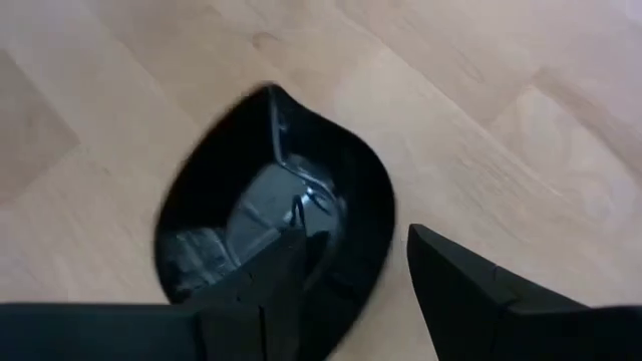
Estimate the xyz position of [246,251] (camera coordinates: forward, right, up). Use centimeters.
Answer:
(13.8, -3.3, -2.9)

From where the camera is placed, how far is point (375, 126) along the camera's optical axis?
0.153 metres

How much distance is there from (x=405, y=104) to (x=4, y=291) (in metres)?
0.198

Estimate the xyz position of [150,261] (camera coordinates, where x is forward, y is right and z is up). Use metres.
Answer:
(0.142, -0.075, -0.034)

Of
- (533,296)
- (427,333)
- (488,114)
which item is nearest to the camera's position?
(533,296)

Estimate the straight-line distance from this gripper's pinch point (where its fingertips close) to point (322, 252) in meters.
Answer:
0.031

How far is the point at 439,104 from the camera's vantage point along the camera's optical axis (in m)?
0.154

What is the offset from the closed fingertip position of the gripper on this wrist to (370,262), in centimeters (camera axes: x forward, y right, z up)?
(2.7, 0.9, -1.5)

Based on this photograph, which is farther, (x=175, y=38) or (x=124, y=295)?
(x=175, y=38)

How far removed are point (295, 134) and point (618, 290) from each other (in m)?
0.149

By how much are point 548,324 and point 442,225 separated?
9.6 cm

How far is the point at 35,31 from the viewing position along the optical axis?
0.578 ft

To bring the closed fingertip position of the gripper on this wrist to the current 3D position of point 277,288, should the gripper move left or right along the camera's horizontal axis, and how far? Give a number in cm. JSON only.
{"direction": "left", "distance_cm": 2.0}

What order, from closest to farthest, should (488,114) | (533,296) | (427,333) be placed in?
(533,296) → (427,333) → (488,114)

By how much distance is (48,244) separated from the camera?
14.6 cm

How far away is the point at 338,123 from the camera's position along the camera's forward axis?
0.505 ft

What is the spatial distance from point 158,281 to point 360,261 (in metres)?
0.087

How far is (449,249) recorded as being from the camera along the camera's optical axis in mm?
84

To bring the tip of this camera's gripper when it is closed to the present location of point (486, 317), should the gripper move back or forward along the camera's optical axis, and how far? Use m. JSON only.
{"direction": "back", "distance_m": 0.048}

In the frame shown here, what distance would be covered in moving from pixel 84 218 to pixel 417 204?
151mm

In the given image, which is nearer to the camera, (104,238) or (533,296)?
(533,296)

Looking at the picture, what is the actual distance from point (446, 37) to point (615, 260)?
12.4cm

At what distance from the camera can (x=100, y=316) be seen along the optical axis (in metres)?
0.035

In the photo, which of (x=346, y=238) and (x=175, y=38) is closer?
(x=346, y=238)

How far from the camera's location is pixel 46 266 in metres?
0.143

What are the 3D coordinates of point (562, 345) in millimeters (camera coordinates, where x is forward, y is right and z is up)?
(44, 33, -22)

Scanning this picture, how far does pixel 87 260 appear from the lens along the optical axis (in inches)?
5.64
